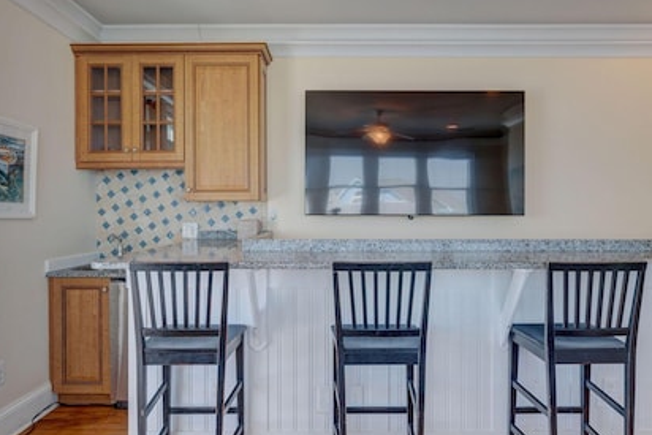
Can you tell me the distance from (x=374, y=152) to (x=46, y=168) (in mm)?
2304

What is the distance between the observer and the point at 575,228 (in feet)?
12.0

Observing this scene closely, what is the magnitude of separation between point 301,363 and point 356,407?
350mm

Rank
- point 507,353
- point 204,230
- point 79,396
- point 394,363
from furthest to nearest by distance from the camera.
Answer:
1. point 204,230
2. point 79,396
3. point 507,353
4. point 394,363

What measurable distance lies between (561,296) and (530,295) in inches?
5.5

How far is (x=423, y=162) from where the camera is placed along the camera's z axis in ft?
11.9

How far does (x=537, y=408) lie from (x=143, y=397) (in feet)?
5.94

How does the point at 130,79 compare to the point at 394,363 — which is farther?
the point at 130,79

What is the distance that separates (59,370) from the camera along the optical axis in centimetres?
311

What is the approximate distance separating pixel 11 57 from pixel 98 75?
29.5 inches

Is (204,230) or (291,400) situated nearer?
(291,400)

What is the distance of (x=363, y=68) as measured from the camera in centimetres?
371

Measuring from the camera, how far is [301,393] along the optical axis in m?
2.35

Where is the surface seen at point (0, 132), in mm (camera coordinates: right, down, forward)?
(-1846, -485, 2682)

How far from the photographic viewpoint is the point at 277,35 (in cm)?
364

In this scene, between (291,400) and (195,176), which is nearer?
(291,400)

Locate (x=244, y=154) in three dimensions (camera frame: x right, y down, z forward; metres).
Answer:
(-0.60, -0.47, 3.45)

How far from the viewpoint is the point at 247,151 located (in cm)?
345

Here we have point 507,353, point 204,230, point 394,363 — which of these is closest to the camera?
point 394,363

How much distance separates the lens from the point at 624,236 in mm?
3632

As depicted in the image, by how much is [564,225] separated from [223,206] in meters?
2.72

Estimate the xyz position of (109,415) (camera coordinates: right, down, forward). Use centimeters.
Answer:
(-140, 129, 303)

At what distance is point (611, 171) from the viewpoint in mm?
3640
